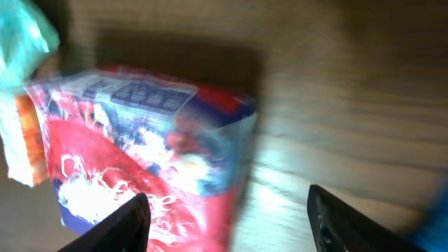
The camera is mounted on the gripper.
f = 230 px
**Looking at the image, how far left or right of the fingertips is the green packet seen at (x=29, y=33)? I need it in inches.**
5 inches left, approximately.

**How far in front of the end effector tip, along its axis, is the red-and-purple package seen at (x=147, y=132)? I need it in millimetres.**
Roughly 26 millimetres.

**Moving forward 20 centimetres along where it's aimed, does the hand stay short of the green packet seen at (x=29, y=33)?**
no

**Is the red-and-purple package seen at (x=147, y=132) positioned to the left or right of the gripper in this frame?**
For the red-and-purple package seen at (x=147, y=132), it's left.

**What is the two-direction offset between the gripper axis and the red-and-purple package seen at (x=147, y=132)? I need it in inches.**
The gripper should go 1 inch left and 1 inch up.

